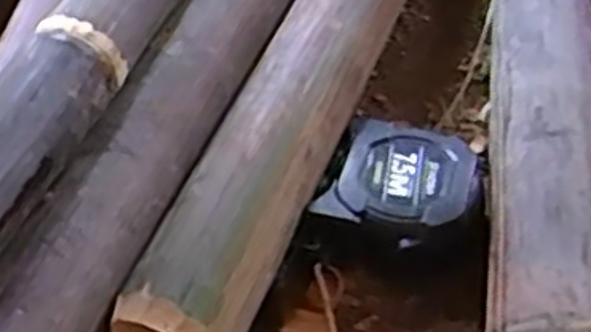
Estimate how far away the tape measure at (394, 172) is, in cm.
51.4
